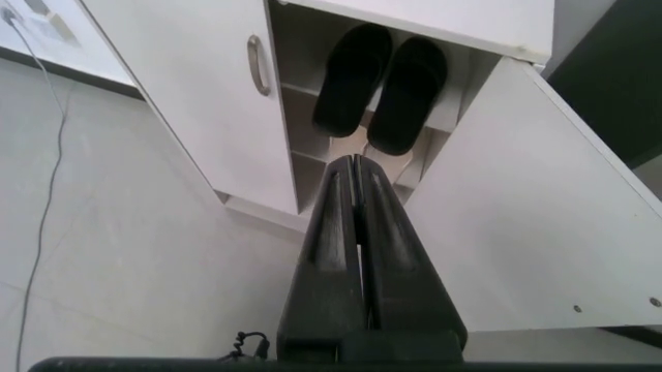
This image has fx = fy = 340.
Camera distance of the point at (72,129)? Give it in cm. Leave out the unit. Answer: 127.8
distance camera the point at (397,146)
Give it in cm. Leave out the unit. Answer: 56.9
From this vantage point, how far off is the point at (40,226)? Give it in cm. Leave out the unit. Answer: 119.1
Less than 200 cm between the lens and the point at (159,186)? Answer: yes
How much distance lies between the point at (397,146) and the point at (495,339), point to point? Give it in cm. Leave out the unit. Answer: 82.9
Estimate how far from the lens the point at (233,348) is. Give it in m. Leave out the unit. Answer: 1.064
